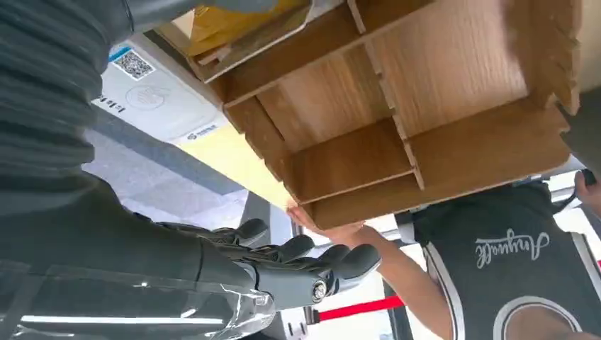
Question: Let me know the depth of the spot at [183, 207].
1: 2.239 m 2: 3.834 m
Answer: 1

Question: Can you tell how far the spot at [317, 31] is from the camera?
1: 0.128 m 2: 0.056 m 3: 0.085 m 4: 0.193 m
Answer: 4

Question: Say how far the spot at [317, 31] is from the spot at [552, 108].
1: 0.182 m 2: 0.296 m 3: 0.481 m 4: 0.112 m
Answer: 1

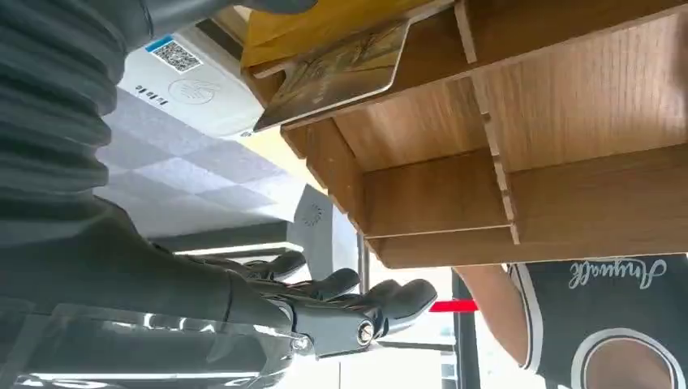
Question: Let me know the depth of the spot at [364, 36].
1: 0.215 m 2: 0.142 m
Answer: 2

Question: Can you tell how far the spot at [560, 14] is from the camera?
1: 0.131 m 2: 0.084 m 3: 0.317 m 4: 0.204 m
Answer: 1

Question: Say how far the spot at [479, 83] is from the spot at [560, 14].
1: 0.036 m 2: 0.017 m
Answer: 1

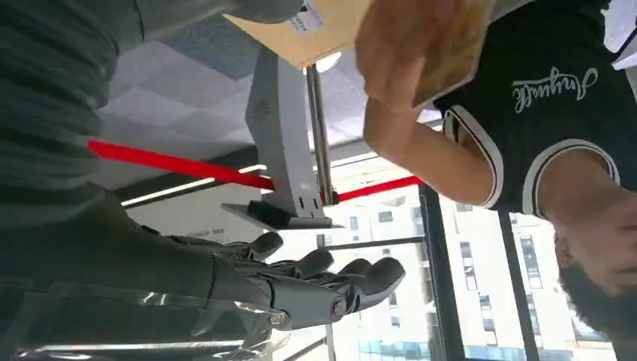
Question: Let me know the depth of the spot at [500, 173].
1: 1.185 m 2: 0.656 m 3: 2.139 m
Answer: 2

Question: Can you tell how far the spot at [541, 109] is from the camera?
1: 0.409 m 2: 0.656 m
Answer: 2

Question: Say how far the spot at [310, 227] is from the spot at [541, 109].
1: 0.833 m 2: 0.467 m 3: 0.262 m
Answer: 1

